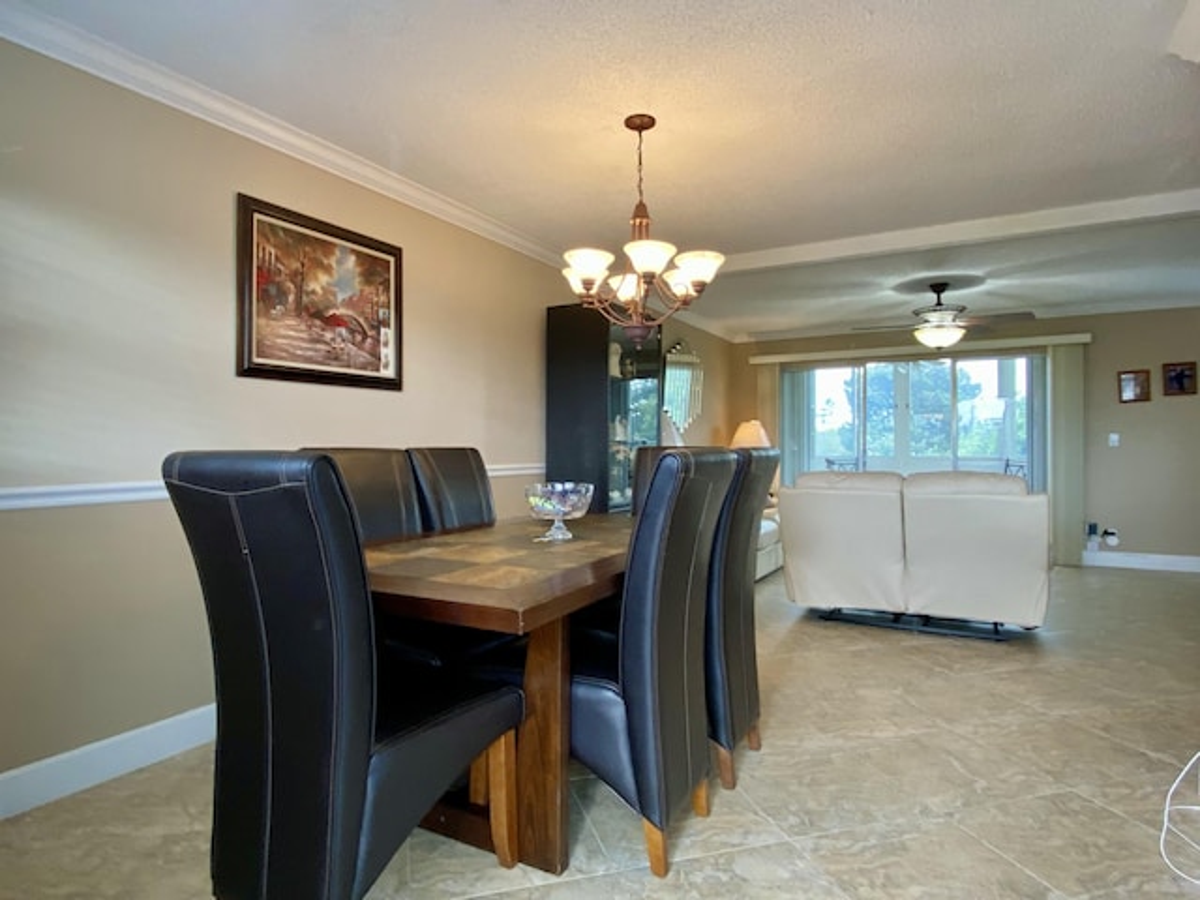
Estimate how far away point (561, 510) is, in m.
2.205
